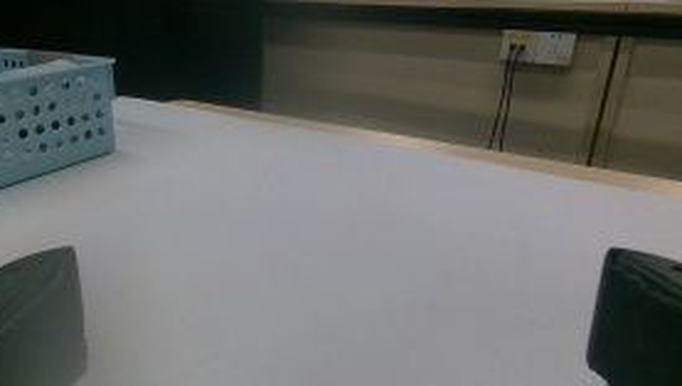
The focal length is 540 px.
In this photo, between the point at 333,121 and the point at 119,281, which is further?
the point at 333,121

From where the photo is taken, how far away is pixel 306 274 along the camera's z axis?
0.976 ft

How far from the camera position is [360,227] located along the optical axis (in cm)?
35.5

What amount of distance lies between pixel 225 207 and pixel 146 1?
863mm

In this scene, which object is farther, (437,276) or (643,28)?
(643,28)

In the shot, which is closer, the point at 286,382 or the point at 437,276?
the point at 286,382

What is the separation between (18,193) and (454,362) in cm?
34.8

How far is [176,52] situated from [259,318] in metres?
1.032

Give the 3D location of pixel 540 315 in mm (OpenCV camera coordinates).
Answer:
(97, 61, 270)

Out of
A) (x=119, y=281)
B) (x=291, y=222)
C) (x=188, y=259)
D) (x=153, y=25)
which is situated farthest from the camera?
(x=153, y=25)

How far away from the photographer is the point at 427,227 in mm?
358

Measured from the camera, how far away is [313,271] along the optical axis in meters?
0.300

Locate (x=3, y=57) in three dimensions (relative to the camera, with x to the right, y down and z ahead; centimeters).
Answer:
(-35.8, -14.5, 54.4)

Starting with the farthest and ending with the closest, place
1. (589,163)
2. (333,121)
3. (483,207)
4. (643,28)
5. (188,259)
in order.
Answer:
1. (333,121)
2. (589,163)
3. (643,28)
4. (483,207)
5. (188,259)

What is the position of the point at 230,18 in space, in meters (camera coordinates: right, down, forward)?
(-0.270, -0.421, 1.301)

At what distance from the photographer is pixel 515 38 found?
141.1cm

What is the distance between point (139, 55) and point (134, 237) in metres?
0.857

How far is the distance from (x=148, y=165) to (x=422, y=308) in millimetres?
290

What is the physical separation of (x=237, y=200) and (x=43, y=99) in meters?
0.182

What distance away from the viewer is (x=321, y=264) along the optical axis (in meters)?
0.308

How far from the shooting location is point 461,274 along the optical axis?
304 millimetres

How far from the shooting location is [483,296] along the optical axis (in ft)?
0.930

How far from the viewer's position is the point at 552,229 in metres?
0.360
